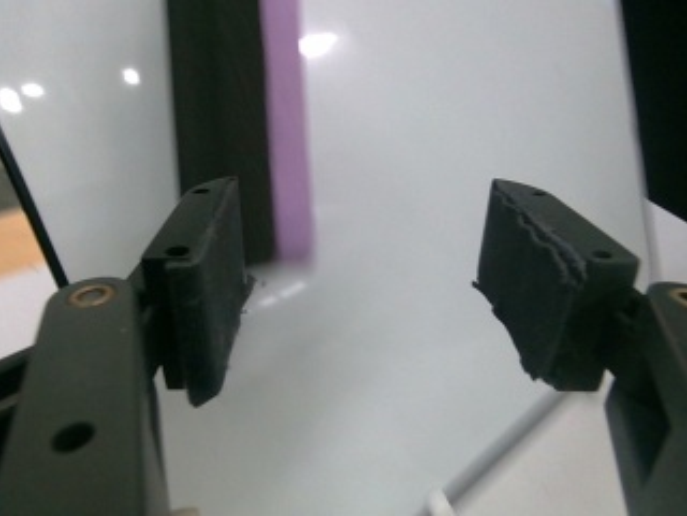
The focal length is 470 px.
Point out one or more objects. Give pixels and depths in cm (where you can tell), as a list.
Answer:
- eraser [250, 119]
- board [439, 130]: 23.7 cm

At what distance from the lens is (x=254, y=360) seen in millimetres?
184

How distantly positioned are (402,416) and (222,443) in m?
0.093

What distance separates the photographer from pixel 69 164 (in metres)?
0.142

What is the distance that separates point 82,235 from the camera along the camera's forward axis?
146 millimetres

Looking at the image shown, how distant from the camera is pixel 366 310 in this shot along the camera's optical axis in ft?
0.708

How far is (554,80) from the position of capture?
0.295 meters

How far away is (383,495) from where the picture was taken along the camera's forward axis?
0.225 meters

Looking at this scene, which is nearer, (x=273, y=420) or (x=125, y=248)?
(x=125, y=248)

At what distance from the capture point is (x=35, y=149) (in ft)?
0.451

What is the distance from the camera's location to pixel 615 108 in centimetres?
34.2

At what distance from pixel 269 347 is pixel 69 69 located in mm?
119

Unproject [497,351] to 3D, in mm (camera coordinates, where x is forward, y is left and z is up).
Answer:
(273, -89, -54)

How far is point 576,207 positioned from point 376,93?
0.182m

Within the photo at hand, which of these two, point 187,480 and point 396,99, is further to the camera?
point 396,99

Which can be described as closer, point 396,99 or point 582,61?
point 396,99

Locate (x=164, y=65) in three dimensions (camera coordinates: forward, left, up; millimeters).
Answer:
(156, 61, 66)

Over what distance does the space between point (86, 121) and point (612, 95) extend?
0.347 m
